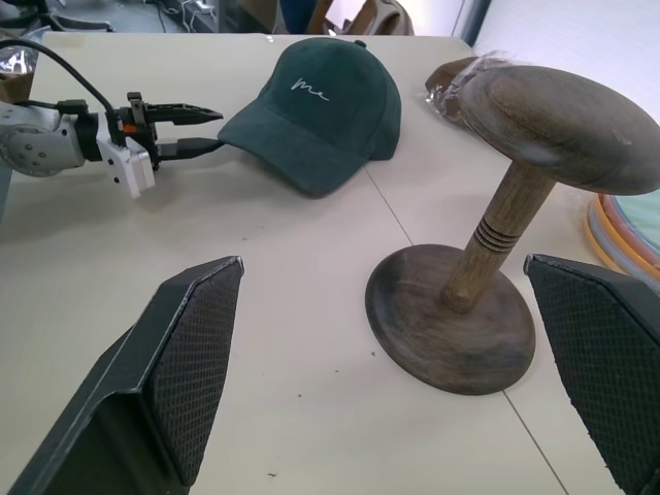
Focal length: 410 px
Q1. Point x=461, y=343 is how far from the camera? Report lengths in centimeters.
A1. 33.9

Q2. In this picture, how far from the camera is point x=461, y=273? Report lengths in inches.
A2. 13.0

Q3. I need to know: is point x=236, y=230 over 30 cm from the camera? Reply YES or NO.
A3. YES

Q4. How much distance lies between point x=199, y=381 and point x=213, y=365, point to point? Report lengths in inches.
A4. 0.3

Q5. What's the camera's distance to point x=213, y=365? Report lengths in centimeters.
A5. 8.1

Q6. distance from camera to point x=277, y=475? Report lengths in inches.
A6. 10.3

